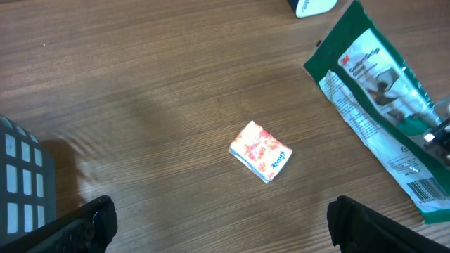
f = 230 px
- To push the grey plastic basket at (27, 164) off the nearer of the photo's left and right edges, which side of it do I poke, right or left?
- right
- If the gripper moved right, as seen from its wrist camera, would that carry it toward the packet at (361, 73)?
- yes
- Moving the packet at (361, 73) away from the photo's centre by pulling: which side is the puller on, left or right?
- right
